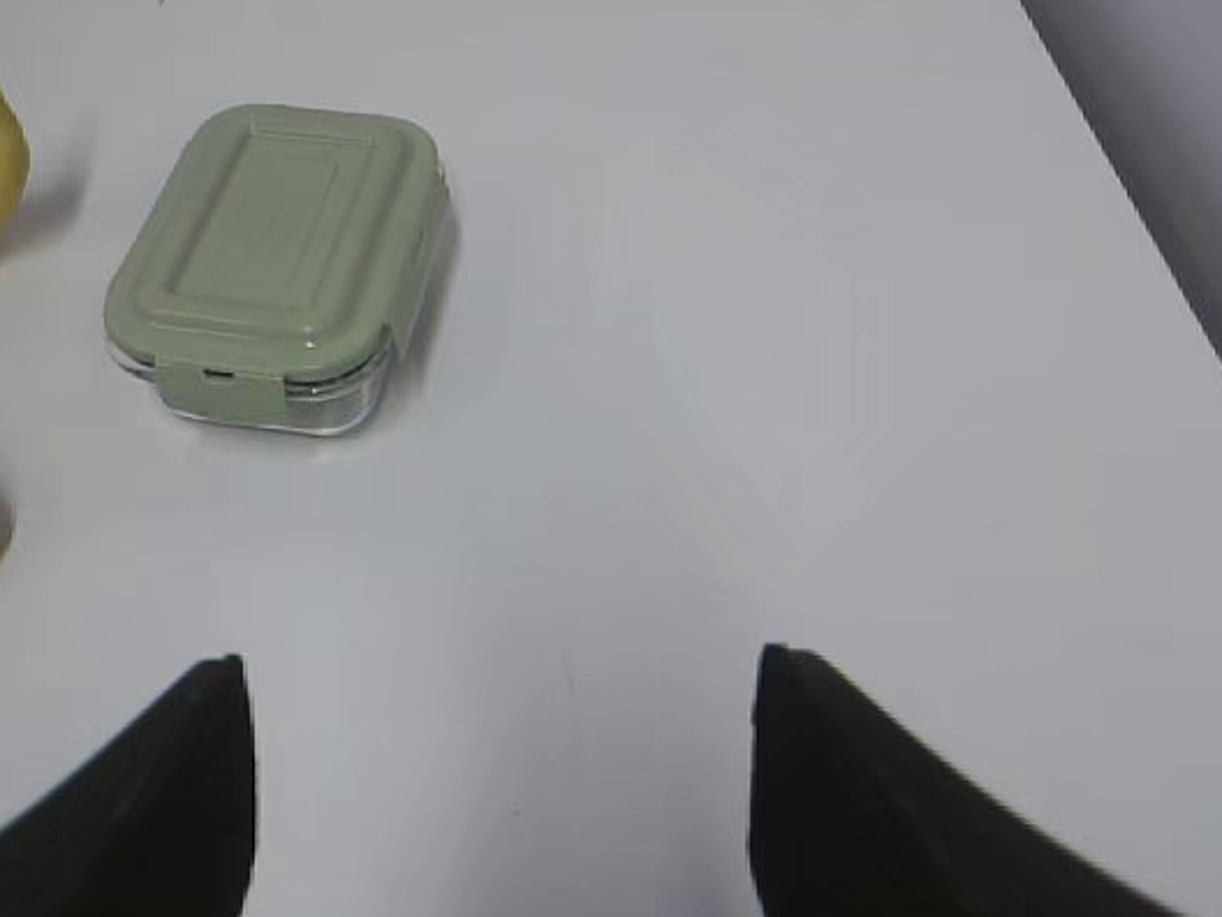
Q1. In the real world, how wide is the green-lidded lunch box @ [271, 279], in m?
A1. ~0.106 m.

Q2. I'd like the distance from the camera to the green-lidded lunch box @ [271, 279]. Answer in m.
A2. ~0.405 m.

